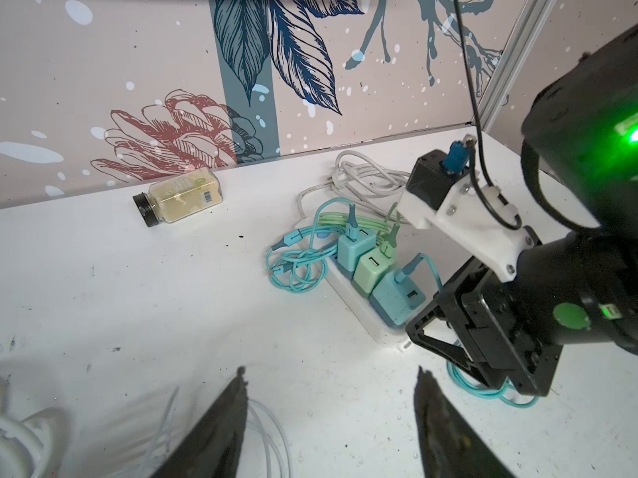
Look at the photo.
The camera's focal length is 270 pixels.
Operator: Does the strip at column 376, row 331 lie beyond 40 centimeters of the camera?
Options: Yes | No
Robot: No
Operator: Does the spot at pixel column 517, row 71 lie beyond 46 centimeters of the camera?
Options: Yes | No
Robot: Yes
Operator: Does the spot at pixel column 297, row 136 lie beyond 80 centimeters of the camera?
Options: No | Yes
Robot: No
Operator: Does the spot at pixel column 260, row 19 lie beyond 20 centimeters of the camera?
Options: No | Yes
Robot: Yes
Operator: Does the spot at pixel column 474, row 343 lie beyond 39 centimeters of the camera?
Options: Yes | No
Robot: No
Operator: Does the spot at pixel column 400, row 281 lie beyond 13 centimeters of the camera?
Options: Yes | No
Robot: Yes
